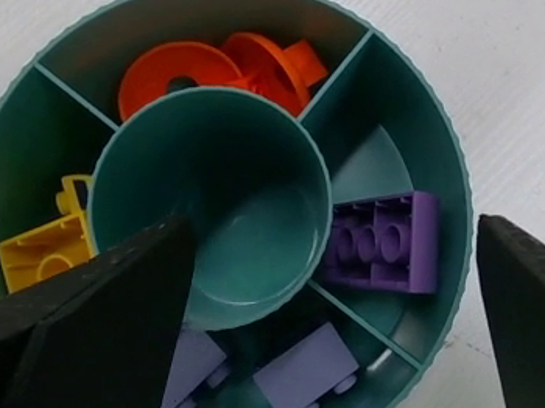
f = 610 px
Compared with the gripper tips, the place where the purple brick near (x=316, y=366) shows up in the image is lower.
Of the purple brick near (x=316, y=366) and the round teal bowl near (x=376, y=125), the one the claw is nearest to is the purple brick.
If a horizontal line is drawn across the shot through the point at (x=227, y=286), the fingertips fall above it.
